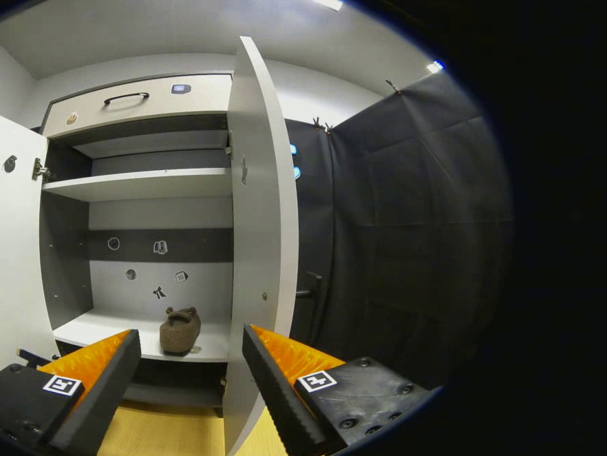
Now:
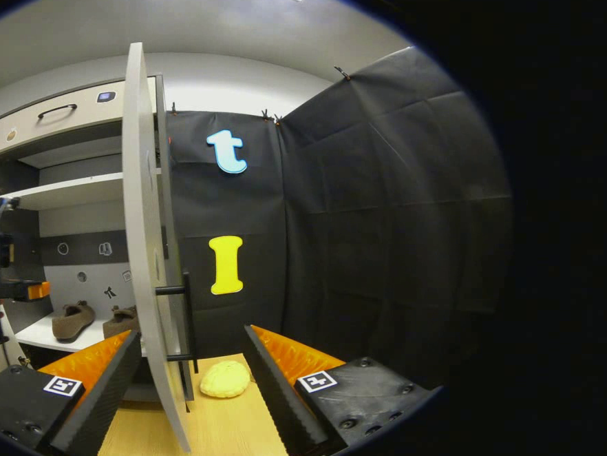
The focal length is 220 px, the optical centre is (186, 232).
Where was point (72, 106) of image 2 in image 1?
[144, 94]
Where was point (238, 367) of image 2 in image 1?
hidden
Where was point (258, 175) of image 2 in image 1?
[310, 183]
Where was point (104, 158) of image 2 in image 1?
[166, 154]
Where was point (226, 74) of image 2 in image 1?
[276, 79]
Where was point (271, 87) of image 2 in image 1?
[320, 96]
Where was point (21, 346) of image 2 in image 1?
[57, 343]
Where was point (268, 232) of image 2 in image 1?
[315, 242]
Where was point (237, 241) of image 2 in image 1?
hidden
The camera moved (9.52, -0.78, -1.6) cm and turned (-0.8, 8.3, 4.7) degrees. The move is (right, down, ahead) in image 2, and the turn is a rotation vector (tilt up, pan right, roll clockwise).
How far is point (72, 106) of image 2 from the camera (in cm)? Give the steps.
Match in image 1: (144, 94)
Lens distortion: too large to triangulate
Depth by eye ≈ 41.1 cm
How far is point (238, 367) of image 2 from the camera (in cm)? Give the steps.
Match in image 1: hidden, so can't triangulate
Depth by eye ≈ 65.0 cm
